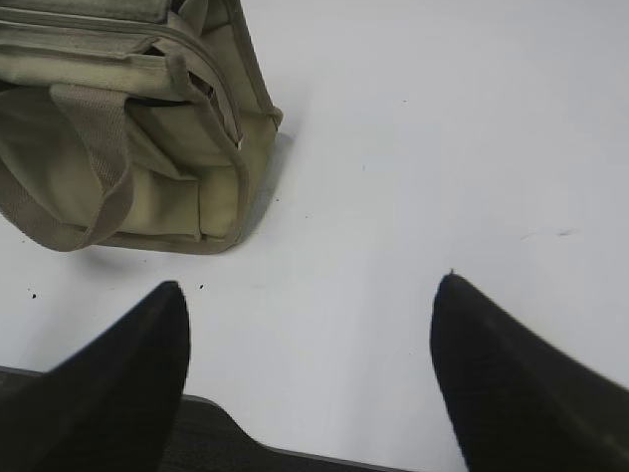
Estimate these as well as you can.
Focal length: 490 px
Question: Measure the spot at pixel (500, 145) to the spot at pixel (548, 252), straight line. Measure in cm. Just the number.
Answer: 11.3

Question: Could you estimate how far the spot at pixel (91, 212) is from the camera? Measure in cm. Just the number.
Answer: 38.3

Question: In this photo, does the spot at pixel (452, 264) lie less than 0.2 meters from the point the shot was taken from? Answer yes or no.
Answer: no

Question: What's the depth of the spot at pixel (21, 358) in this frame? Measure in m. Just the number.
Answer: 0.375

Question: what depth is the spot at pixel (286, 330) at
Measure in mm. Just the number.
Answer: 362

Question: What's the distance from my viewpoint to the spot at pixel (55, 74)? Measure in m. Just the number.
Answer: 0.280

